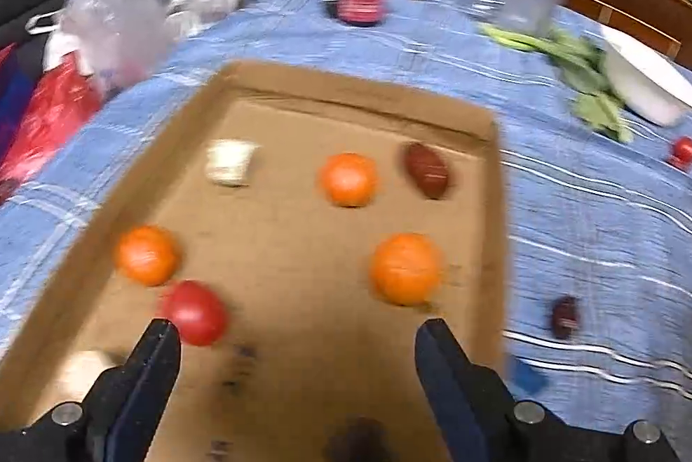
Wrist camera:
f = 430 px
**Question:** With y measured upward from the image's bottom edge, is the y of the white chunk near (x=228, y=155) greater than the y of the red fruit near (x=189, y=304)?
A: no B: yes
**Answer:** B

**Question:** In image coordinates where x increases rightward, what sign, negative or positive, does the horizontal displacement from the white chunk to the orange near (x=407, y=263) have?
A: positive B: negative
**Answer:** A

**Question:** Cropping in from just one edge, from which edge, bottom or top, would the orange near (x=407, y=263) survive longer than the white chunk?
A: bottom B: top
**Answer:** B

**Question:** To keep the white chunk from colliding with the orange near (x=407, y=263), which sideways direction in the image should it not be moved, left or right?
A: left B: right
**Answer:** B

